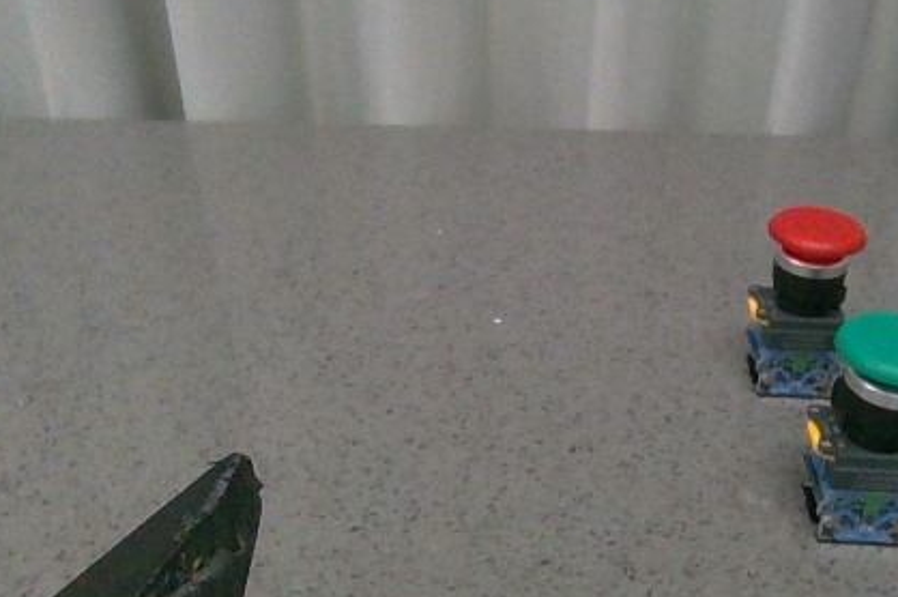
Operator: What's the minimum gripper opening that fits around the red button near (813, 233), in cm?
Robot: 3.6 cm
